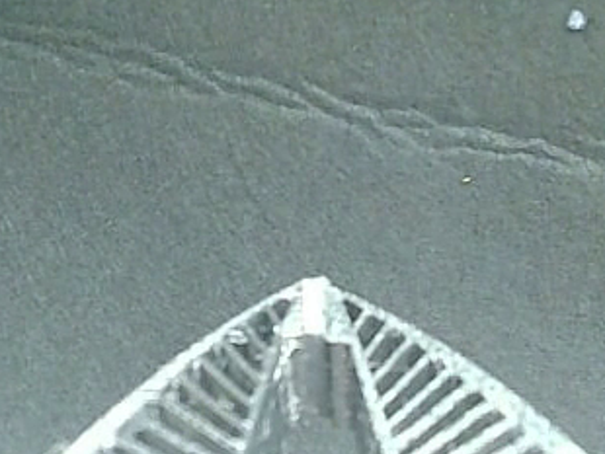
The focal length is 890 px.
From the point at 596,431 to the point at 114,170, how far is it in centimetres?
24.4

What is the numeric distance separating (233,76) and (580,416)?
0.682 ft

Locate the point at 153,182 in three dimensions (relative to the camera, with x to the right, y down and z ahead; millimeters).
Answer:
(-68, -21, 418)

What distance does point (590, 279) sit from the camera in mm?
330

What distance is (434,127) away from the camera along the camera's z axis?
36.0 cm

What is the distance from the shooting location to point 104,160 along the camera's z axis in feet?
1.413

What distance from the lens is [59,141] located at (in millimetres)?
442

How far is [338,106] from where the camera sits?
14.93 inches

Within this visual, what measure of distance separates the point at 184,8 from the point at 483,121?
6.04 inches

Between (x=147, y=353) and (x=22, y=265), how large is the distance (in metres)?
0.081

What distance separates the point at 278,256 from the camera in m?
0.389

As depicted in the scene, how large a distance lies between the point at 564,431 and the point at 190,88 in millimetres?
221

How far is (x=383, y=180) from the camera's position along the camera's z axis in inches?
14.51

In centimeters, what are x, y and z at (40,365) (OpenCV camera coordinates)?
(-12.2, 6.5, 44.1)

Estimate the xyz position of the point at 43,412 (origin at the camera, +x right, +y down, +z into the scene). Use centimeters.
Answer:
(-12.0, 8.6, 43.9)

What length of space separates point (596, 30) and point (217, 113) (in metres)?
0.170

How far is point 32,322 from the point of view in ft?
1.457

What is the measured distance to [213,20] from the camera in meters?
0.408
